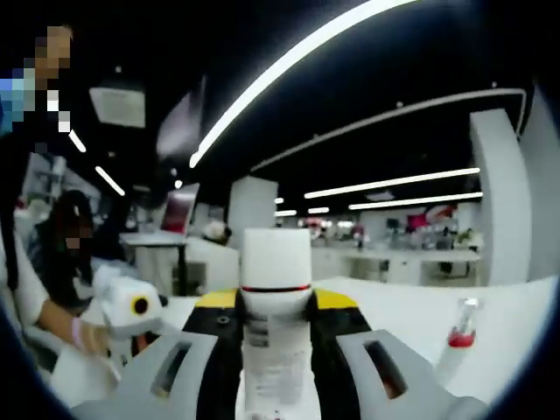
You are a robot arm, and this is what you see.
Comparing how far pixel x=374, y=199 and pixel x=301, y=66 are from the camera, the nearer is pixel x=301, y=66.
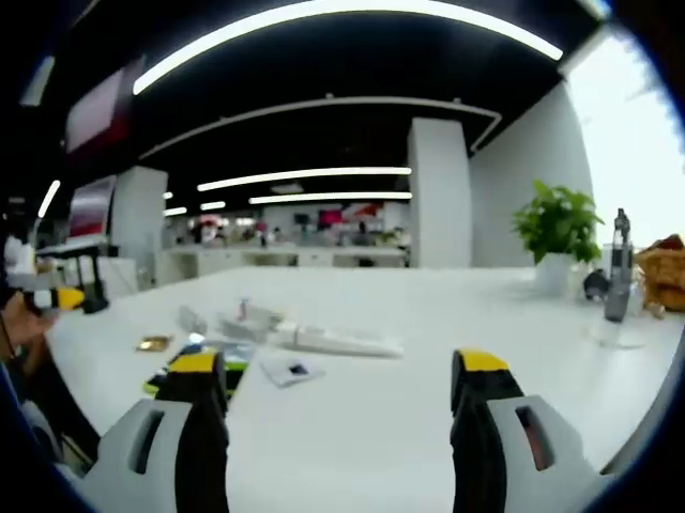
Comparing how far pixel x=218, y=420 and pixel x=323, y=418 are from the camera, the nearer is pixel x=218, y=420.
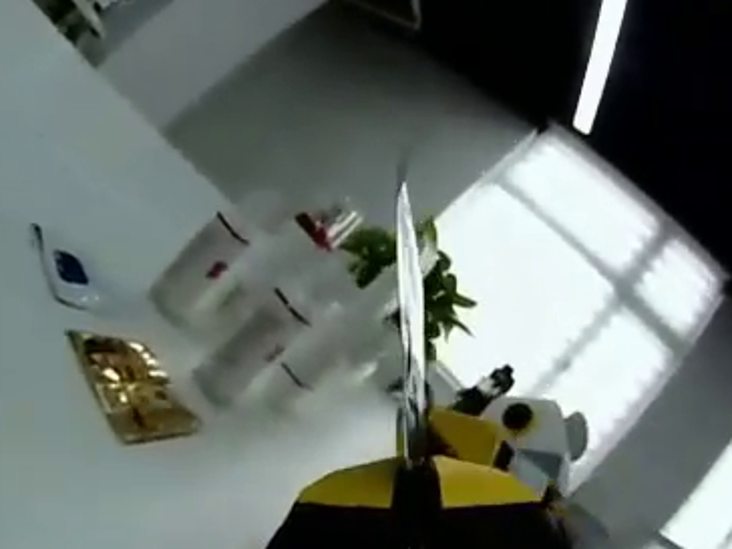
Comparing how far pixel x=618, y=513 and pixel x=519, y=121 are from the camera, the nearer is pixel x=618, y=513.
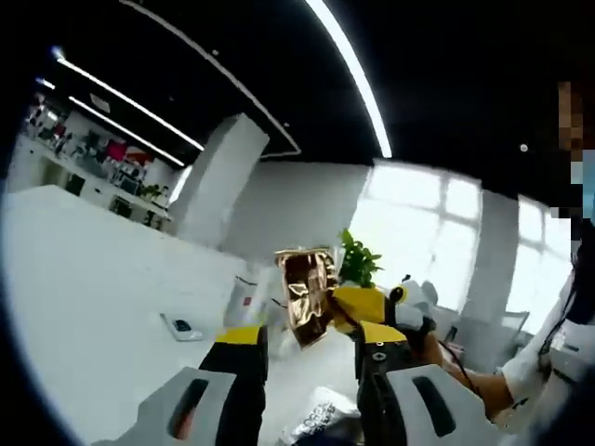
Comparing how far pixel x=396, y=357 and pixel x=181, y=143 are from the camera, the nearer is pixel x=396, y=357.
